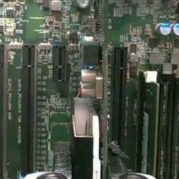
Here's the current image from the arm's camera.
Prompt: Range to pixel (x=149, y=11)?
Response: Roughly 22.3 cm

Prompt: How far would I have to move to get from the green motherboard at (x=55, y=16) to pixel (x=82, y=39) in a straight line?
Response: Roughly 2.5 cm

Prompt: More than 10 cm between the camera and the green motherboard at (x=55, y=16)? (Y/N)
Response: Y

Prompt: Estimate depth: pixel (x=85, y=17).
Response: Roughly 22.0 cm

